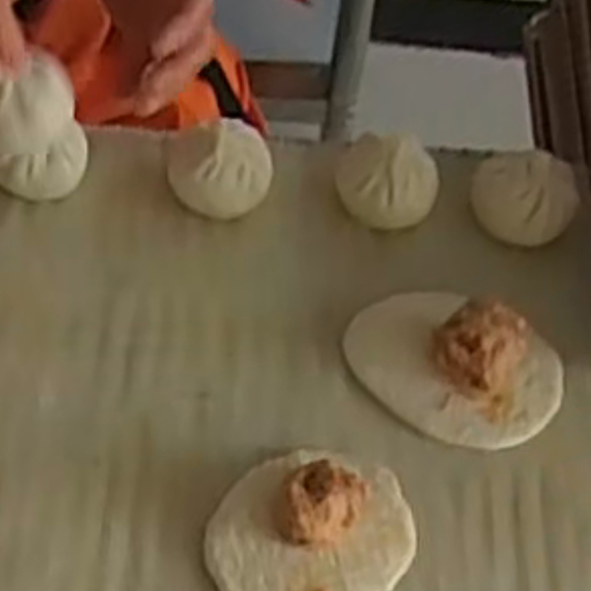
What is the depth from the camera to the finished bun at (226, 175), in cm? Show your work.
Opposite edges: (166, 169), (273, 169)
Actual span parallel to the image plane ≈ 5.9 cm
Apparent span = 273 − 166 = 107 px
Focal length ≈ 1230 px
Depth = focal length × actual span / apparent span = 1230 × 5.9 / 107 = 67.8 cm
